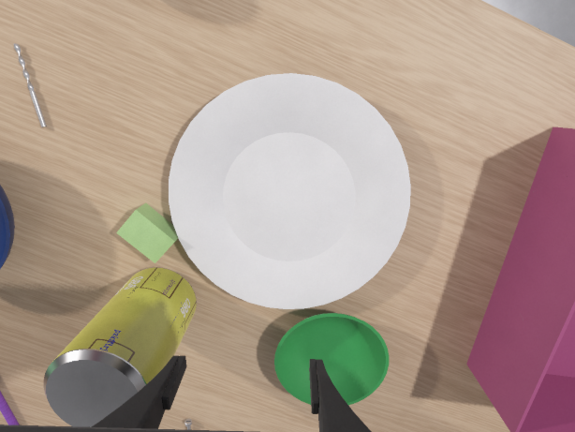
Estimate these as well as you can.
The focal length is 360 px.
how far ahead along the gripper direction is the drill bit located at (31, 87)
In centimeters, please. ~18.6 centimeters
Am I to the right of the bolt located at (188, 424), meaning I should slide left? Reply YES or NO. YES
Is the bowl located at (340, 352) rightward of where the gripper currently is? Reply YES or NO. YES
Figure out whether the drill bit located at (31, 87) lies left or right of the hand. left
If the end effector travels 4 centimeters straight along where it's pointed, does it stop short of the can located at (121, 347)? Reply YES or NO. YES
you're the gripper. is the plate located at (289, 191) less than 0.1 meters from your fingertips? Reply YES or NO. NO
